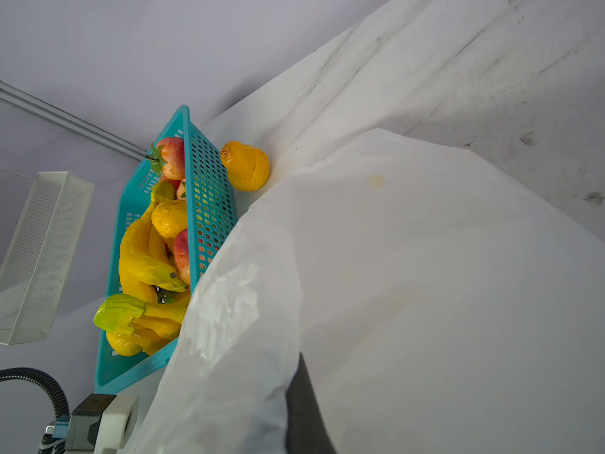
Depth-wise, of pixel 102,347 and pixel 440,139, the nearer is pixel 440,139.
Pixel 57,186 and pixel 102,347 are 40 centimetres apart.
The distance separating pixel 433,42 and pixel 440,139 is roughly 11 centimetres.
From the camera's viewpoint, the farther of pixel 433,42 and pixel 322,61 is pixel 322,61.
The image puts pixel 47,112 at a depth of 58 centimetres.
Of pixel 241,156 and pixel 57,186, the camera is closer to pixel 241,156.
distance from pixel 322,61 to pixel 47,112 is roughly 70 centimetres
